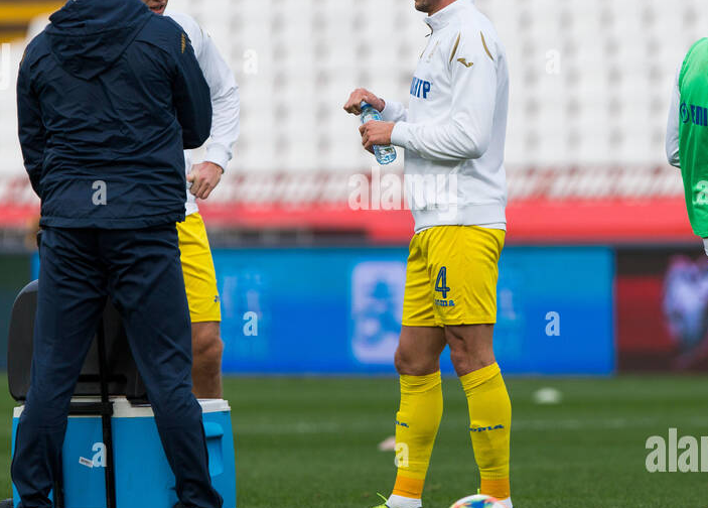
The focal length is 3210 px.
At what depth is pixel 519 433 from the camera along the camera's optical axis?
22.6m

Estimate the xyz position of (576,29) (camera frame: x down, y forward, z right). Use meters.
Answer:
(-3.17, 45.35, 3.14)

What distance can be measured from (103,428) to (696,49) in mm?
2996

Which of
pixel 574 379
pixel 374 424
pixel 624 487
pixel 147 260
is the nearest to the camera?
pixel 147 260

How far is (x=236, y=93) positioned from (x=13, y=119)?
30.7 meters

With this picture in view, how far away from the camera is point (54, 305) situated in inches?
440

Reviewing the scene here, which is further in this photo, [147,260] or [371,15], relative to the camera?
[371,15]

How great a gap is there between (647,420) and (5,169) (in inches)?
848

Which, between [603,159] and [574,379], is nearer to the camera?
[574,379]

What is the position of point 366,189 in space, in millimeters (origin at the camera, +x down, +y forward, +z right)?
(-774, 38875, 146)

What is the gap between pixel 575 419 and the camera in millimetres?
24670

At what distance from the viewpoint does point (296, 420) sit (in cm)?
2459

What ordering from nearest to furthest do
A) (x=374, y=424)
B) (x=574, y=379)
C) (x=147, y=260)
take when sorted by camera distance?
1. (x=147, y=260)
2. (x=374, y=424)
3. (x=574, y=379)

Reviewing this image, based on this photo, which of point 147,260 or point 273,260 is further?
point 273,260

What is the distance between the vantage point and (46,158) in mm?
11368

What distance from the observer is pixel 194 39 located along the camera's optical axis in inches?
520

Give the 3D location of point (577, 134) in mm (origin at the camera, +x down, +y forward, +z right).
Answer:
(-1602, 43110, 3002)

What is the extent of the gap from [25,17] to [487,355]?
3436 centimetres

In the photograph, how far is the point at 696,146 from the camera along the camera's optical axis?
12.7 meters

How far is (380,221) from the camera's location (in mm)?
38030

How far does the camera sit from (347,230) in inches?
1499

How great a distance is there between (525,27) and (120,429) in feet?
112

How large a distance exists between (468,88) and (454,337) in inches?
36.9
